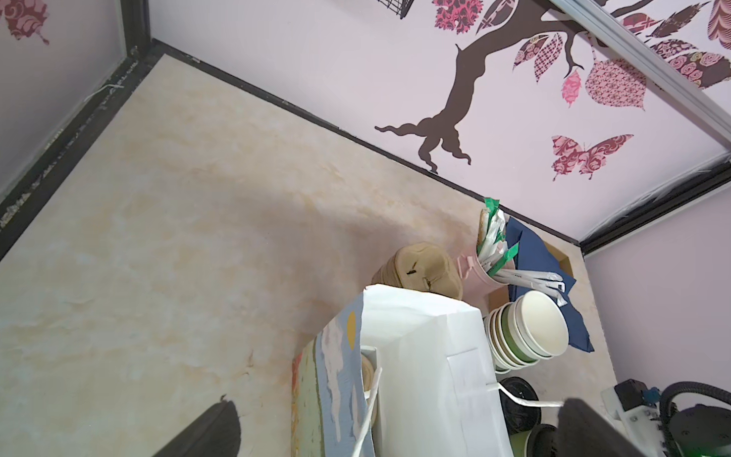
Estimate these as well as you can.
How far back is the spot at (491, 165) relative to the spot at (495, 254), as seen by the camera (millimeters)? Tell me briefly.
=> About 308 millimeters.
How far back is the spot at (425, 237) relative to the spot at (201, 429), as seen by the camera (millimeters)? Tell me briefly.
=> About 623 millimeters.
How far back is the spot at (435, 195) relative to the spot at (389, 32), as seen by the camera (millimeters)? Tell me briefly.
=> About 172 millimeters.
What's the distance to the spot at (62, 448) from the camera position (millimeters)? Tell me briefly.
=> 367 millimeters, roughly.
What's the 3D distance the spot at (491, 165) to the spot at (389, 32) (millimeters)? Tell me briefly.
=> Somewhere around 396 millimeters.
